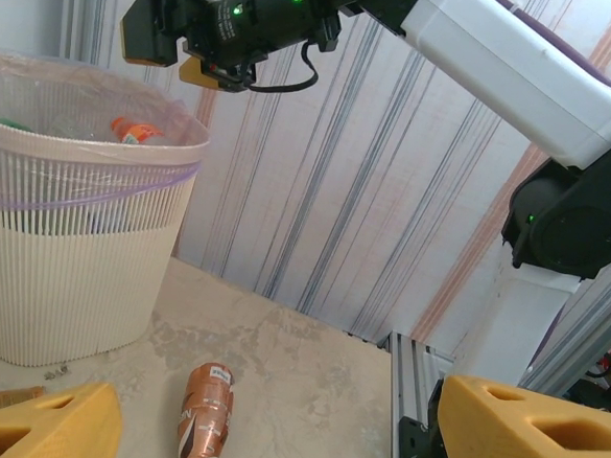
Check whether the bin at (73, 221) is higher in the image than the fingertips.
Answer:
yes
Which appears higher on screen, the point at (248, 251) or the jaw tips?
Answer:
the point at (248, 251)
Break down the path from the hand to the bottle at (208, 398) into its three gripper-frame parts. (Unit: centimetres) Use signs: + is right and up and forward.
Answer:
-7.5, -28.2, +26.6
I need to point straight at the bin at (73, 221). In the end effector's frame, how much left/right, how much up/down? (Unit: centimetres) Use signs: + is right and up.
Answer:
-19.1, -7.4
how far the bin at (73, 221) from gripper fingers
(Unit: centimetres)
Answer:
35.1
